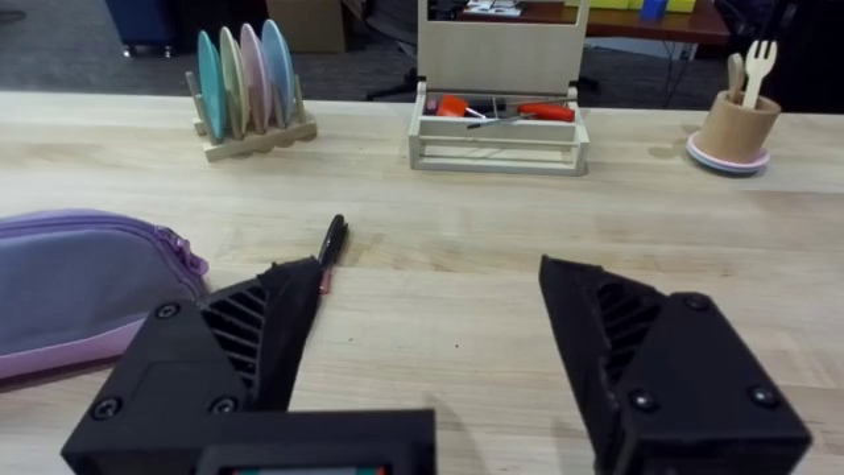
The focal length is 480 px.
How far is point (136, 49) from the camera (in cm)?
327.9
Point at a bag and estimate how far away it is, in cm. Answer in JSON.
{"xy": [79, 285], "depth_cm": 30.7}
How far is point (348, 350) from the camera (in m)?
0.34
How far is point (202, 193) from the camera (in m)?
0.49
